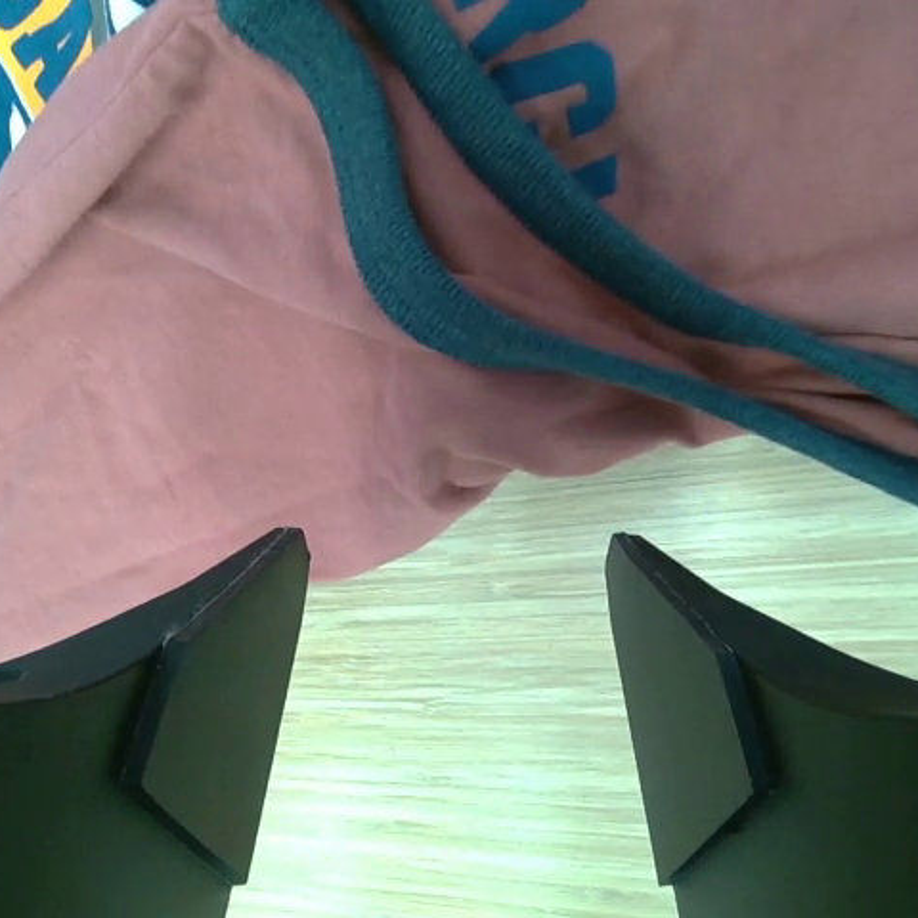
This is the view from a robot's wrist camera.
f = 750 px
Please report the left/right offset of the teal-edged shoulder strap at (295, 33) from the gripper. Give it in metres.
0.030 m to the left, more or less.
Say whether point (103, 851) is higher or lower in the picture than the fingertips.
Point (103, 851) is lower in the picture.
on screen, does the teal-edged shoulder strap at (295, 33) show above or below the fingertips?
In the 2D image, the teal-edged shoulder strap at (295, 33) is above the fingertips.
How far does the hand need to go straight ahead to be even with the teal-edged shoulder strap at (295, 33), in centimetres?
It's 7.3 cm.
